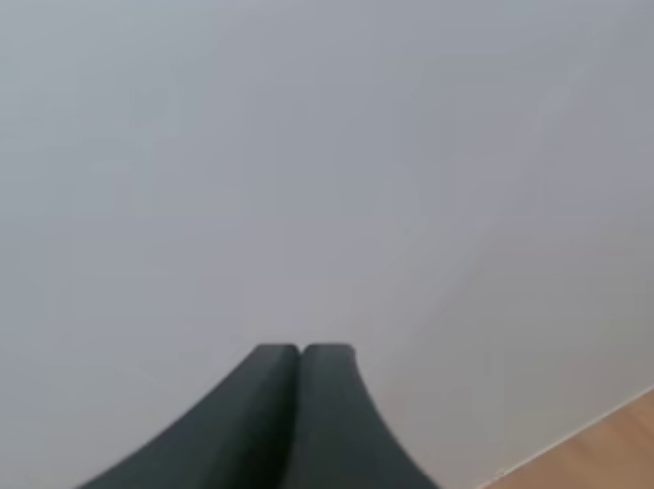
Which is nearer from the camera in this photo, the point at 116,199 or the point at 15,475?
the point at 116,199

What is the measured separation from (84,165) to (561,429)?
40.7cm

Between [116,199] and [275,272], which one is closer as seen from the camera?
[116,199]

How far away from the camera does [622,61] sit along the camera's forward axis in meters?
0.439

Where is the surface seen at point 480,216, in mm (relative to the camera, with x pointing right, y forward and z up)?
(92, 466, 17)

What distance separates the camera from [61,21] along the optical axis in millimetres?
339

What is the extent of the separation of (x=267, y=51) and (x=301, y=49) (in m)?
0.017

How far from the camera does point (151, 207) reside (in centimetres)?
39.9

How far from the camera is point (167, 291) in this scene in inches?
16.85

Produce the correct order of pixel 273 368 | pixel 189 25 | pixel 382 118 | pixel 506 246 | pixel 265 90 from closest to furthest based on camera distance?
pixel 273 368 → pixel 189 25 → pixel 265 90 → pixel 382 118 → pixel 506 246

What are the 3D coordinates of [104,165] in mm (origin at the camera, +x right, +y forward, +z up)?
(-104, 379, 38)

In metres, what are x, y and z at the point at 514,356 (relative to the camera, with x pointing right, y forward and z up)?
(0.129, 0.540, -0.076)

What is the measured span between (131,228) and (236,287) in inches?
2.72

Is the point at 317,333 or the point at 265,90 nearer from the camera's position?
the point at 265,90

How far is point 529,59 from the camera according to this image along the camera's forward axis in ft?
1.376

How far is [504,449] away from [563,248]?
0.568ft

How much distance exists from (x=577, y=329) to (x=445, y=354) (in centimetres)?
10.2

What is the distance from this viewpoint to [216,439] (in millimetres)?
88

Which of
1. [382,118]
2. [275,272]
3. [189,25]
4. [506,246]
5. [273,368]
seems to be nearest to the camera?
[273,368]

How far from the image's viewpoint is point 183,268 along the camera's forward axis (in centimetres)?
42.3

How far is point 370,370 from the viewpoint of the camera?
1.656 feet

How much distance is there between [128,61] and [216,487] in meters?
0.309

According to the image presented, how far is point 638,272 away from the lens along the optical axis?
1.757 feet
